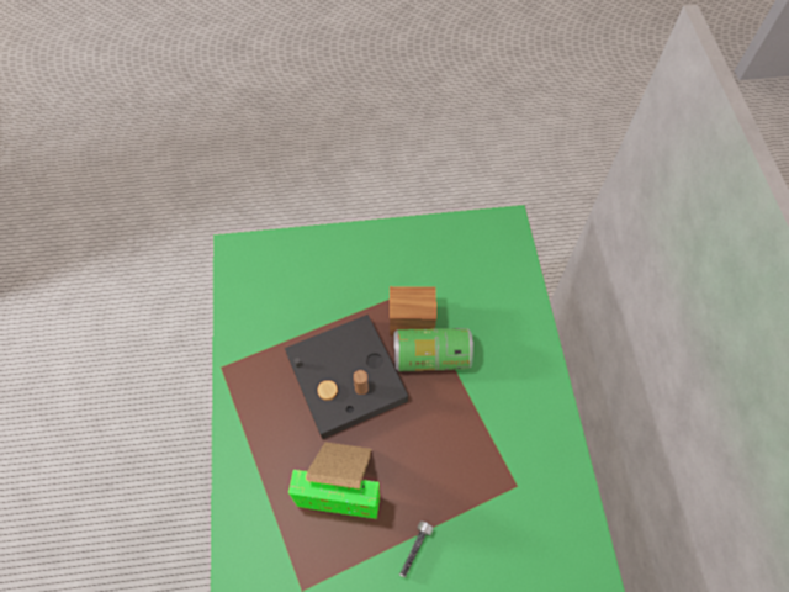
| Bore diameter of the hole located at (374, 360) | 2.8 cm |
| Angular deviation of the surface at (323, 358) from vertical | 90° |
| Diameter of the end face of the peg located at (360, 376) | 2.0 cm |
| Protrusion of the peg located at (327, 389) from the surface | 1.0 cm |
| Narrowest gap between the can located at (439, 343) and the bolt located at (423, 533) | 23.0 cm |
